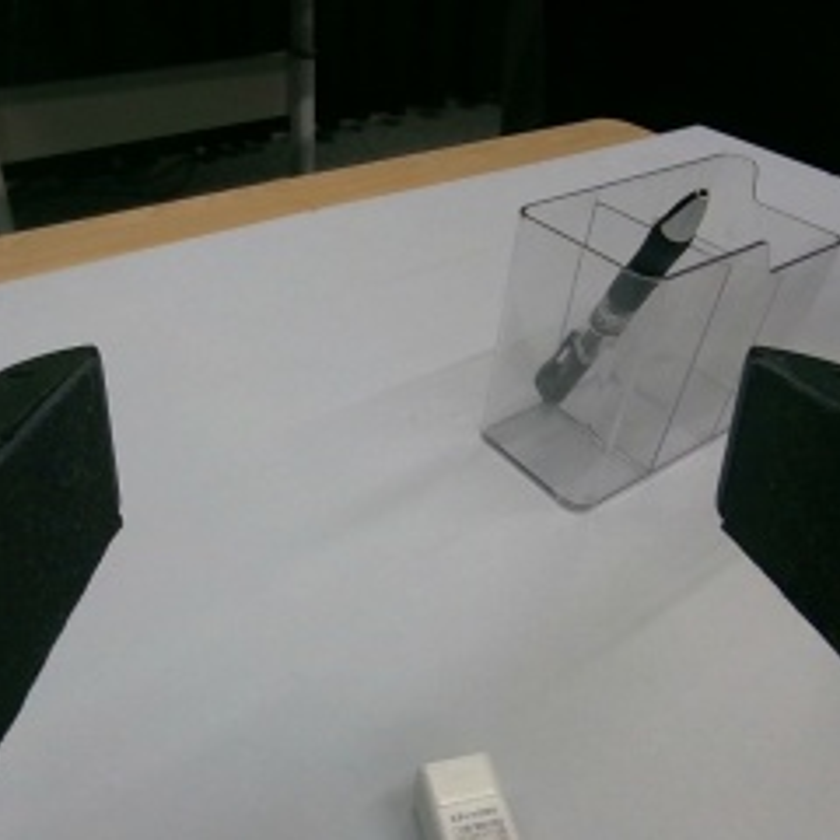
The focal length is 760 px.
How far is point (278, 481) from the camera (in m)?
0.303
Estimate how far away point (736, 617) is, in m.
0.260
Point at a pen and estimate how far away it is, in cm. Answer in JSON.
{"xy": [670, 236], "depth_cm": 21.6}
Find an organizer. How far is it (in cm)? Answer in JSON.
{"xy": [645, 411], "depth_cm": 27.4}
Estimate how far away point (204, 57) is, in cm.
215.6
